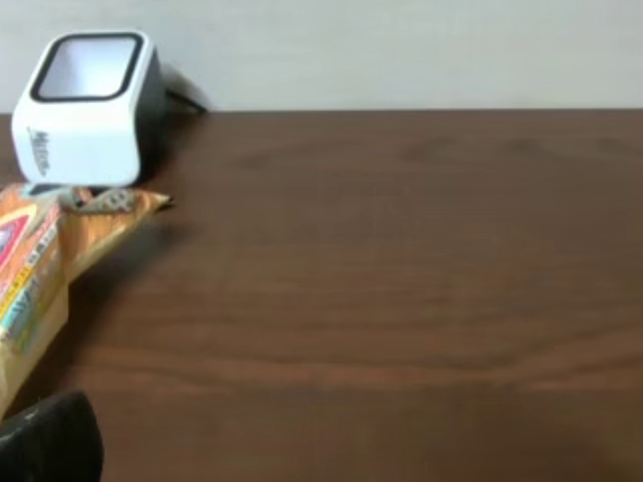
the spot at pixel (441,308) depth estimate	36.3 centimeters.
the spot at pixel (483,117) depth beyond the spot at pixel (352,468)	28.3 centimeters.
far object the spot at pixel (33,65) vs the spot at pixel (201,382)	The spot at pixel (33,65).
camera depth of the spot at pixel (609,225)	41.1 centimeters.
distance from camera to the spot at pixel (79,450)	9.5 centimeters.
